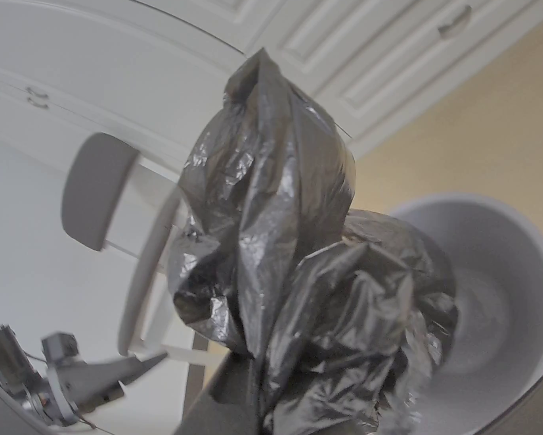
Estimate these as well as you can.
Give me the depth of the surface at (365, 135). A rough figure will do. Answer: Approx. 0.54 m
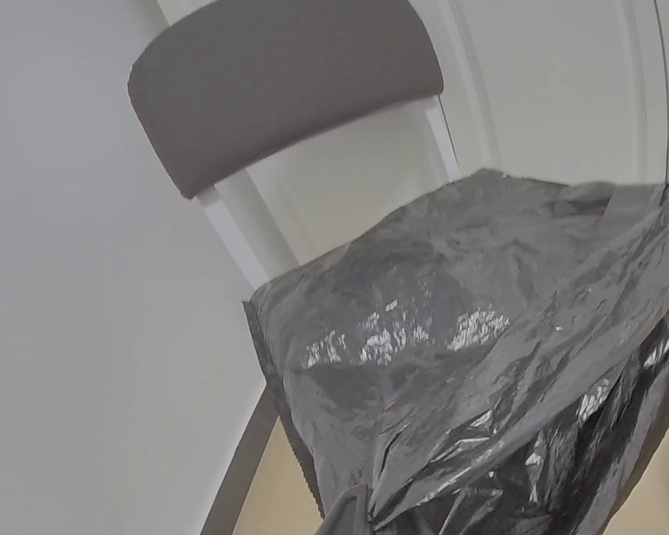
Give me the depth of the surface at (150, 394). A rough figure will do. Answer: Approx. 0.55 m
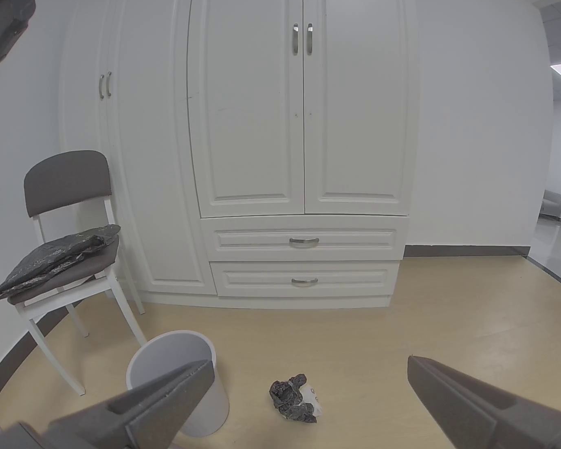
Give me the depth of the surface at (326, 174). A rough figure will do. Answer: Approx. 0.71 m
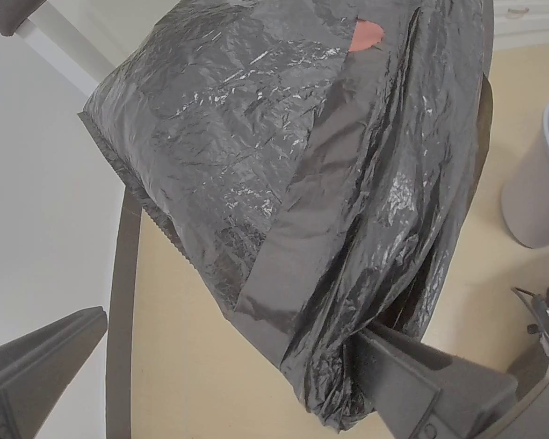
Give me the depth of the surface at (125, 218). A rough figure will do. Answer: Approx. 0.69 m
